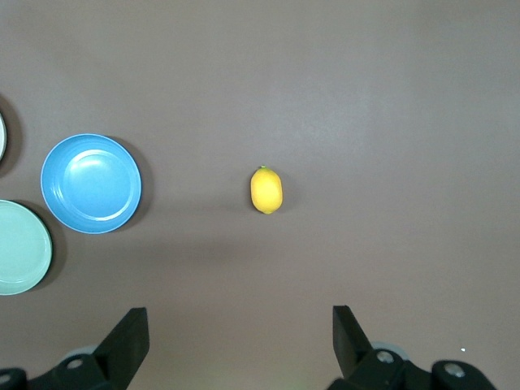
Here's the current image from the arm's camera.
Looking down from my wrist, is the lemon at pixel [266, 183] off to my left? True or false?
false

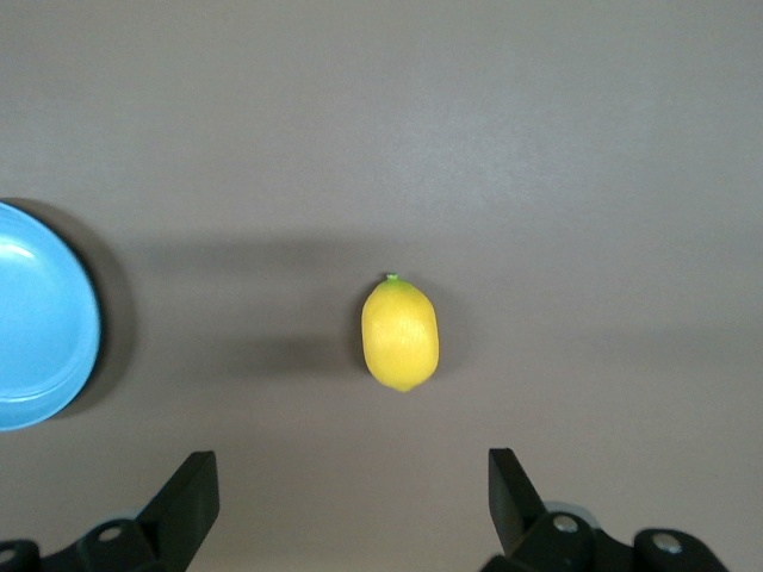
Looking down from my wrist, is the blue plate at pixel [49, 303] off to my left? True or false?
true

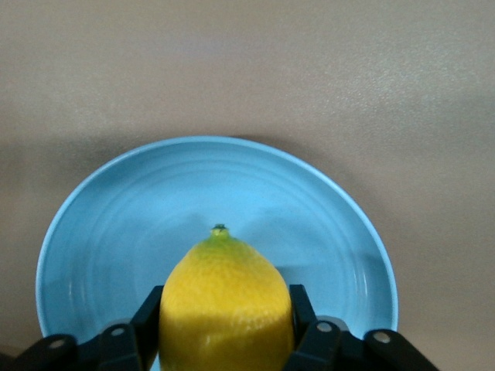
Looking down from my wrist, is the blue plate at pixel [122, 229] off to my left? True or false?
true

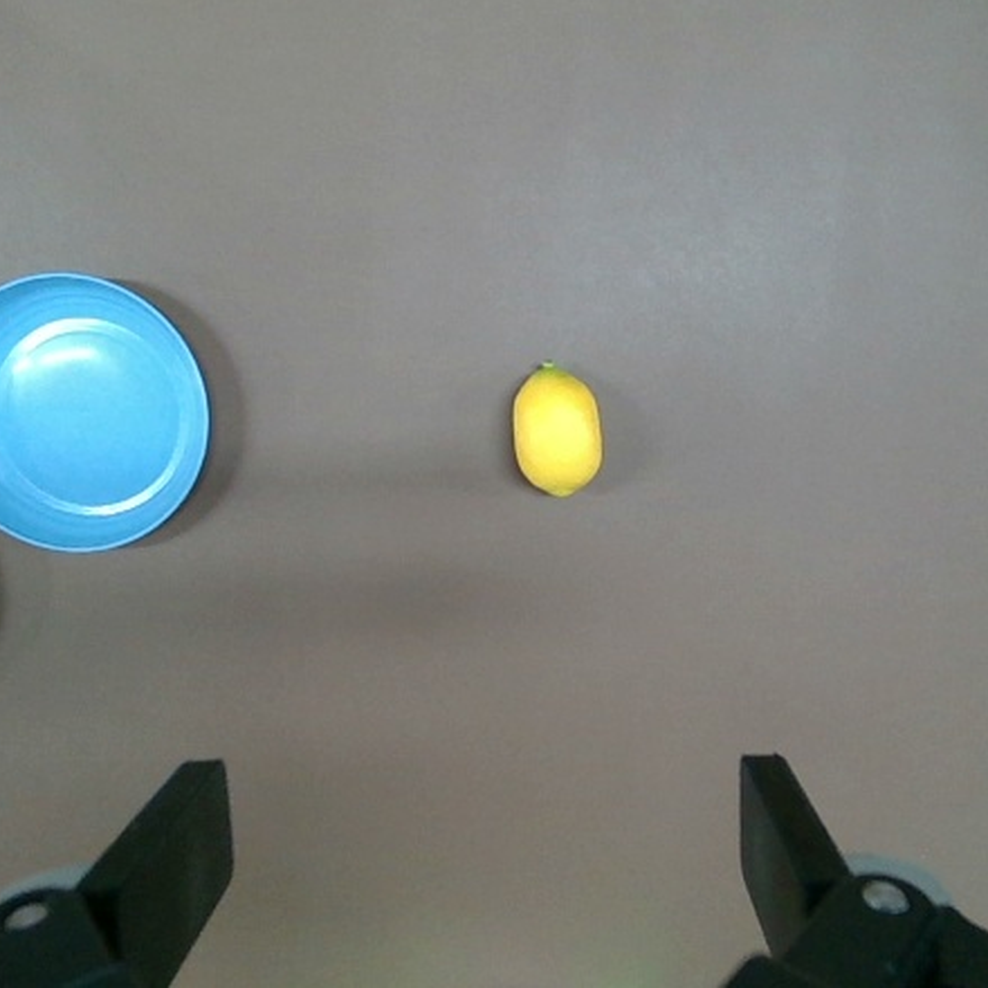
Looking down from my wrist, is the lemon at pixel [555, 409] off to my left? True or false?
false

